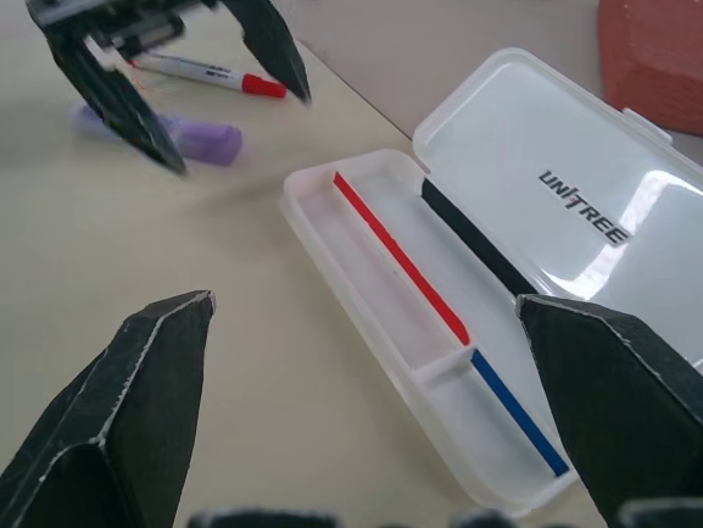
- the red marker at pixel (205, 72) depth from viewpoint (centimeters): 35.0
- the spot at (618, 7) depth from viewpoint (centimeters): 45.2
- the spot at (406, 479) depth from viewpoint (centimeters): 19.1
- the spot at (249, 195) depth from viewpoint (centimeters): 28.1
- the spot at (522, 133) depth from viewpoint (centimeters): 26.1
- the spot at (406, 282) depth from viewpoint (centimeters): 24.7
